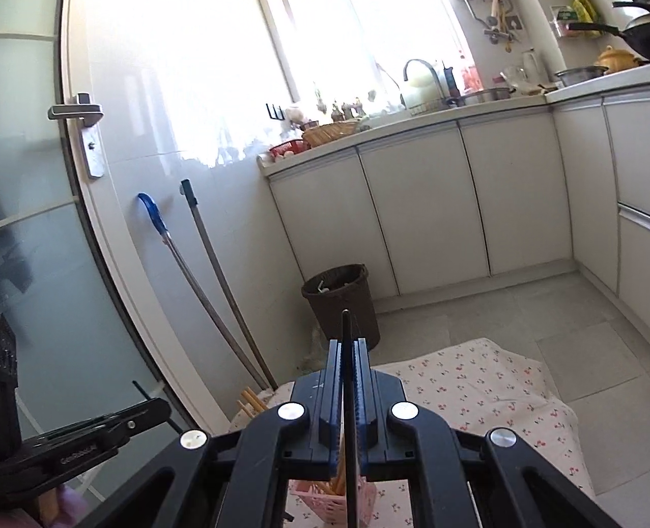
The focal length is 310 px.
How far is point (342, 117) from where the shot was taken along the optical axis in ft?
5.42

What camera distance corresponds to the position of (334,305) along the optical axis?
109.4cm

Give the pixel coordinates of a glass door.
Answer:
(8, 222)

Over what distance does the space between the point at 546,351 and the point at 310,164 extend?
111.1cm

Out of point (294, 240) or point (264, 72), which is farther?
point (264, 72)

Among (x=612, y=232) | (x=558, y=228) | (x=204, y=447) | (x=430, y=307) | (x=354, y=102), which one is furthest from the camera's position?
(x=354, y=102)

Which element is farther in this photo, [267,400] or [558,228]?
[558,228]

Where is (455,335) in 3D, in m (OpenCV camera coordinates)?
(0.481, 0.266, 1.068)

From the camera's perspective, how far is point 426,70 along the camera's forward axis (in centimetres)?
128.5

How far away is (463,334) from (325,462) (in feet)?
3.70

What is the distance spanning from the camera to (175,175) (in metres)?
0.80

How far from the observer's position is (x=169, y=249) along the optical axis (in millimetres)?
731

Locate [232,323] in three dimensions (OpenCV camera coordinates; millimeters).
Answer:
(-282, 177, 911)

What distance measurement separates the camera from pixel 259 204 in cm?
121.0

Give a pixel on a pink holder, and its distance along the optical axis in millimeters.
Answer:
[326, 499], 292 millimeters

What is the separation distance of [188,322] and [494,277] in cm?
116.6

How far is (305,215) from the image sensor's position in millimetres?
1313

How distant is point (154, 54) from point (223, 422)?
1057mm

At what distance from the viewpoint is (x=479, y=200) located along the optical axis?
109.1 cm
